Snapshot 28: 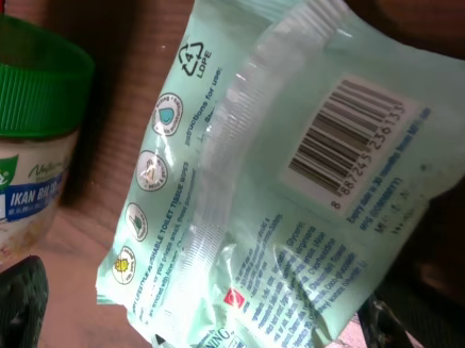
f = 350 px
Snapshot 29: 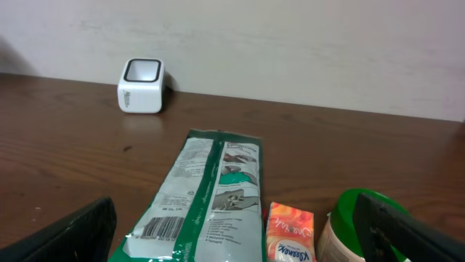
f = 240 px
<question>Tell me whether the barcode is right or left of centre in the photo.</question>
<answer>Left</answer>
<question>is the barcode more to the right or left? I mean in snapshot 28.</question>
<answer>Right</answer>
